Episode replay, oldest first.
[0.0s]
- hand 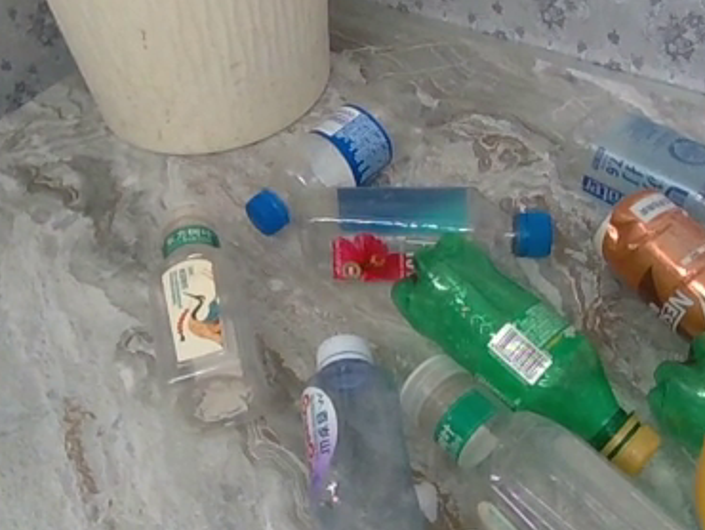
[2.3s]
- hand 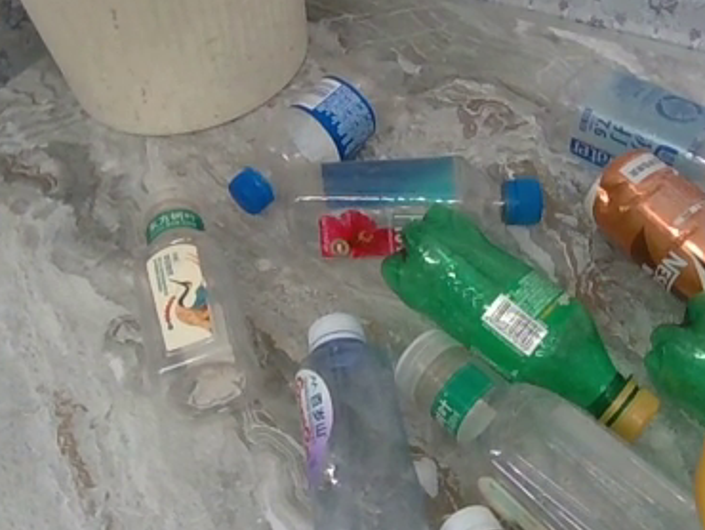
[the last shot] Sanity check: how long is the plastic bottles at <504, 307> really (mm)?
160 mm

